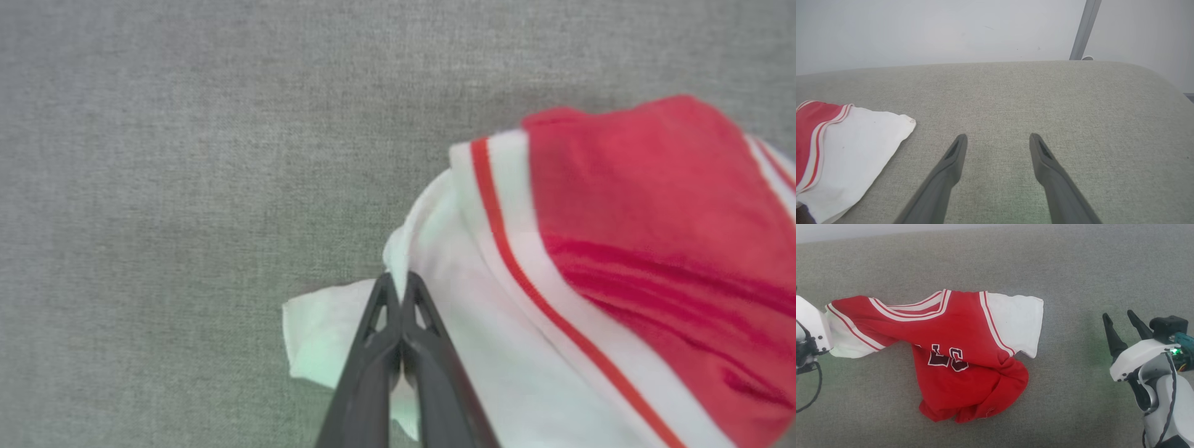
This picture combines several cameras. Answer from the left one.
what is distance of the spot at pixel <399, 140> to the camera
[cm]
13.2 cm
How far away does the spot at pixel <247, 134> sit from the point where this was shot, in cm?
13.6 cm
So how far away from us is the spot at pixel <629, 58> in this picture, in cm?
13.1 cm
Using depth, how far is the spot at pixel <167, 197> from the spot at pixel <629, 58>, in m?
0.184 m
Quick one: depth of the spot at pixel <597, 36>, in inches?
5.2 in
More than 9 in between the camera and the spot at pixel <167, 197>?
No
